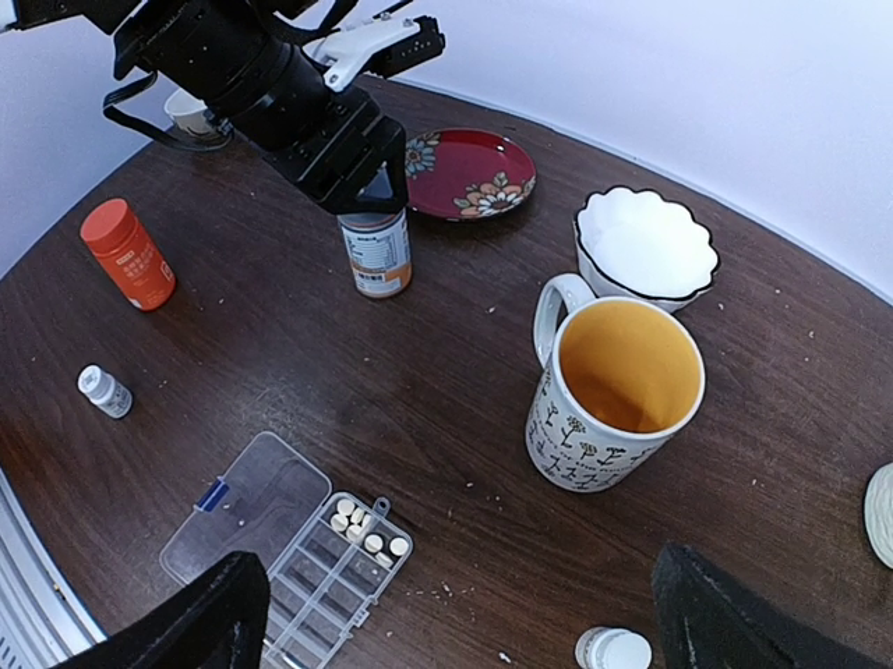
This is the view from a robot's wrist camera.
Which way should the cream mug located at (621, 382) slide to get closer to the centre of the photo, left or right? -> left
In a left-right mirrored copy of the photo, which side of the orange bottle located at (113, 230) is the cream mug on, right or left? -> left
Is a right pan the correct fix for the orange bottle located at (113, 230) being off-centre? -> no
